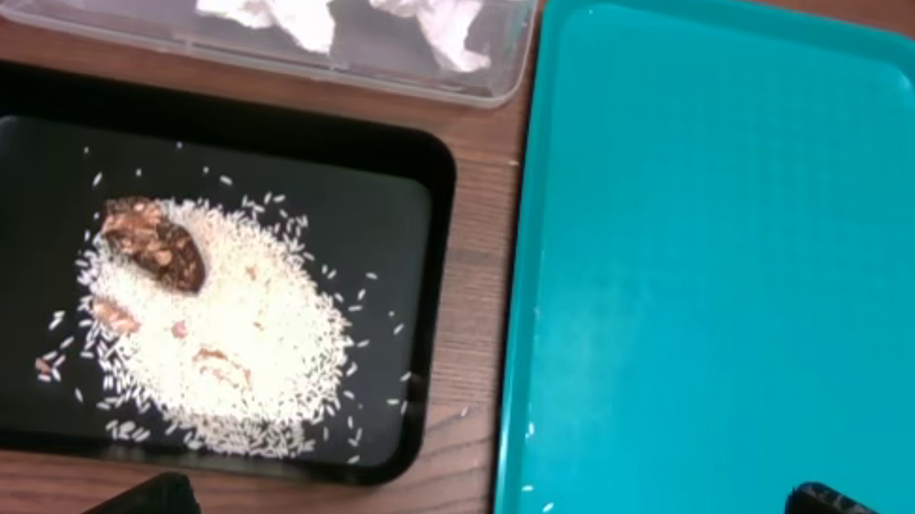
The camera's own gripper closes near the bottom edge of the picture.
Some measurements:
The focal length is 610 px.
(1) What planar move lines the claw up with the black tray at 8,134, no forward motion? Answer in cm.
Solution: left by 26 centimetres and up by 0 centimetres
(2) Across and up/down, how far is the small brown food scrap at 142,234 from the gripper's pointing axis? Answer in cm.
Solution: left by 18 centimetres and down by 4 centimetres
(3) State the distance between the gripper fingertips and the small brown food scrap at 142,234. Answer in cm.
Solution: 28 centimetres
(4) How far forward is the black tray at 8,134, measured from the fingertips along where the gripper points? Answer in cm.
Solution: 26 centimetres
